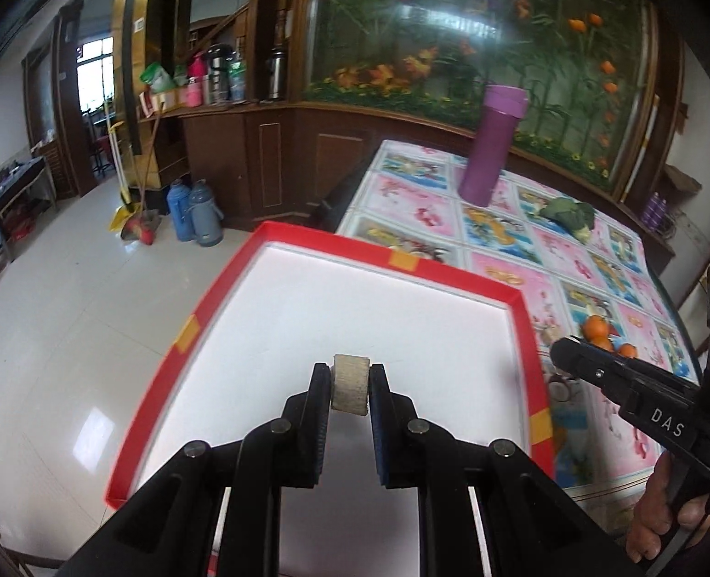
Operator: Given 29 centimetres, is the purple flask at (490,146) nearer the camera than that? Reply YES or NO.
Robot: NO
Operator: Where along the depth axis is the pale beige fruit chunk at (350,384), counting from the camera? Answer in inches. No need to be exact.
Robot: Close to 4 inches.
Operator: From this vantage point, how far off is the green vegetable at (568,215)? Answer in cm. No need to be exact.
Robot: Somewhere near 45 centimetres.
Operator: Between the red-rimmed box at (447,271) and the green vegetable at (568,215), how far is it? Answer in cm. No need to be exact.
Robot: Roughly 42 centimetres.
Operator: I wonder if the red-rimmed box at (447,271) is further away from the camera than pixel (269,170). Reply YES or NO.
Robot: NO
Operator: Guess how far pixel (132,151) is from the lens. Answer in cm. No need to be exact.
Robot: Depth: 132 centimetres.
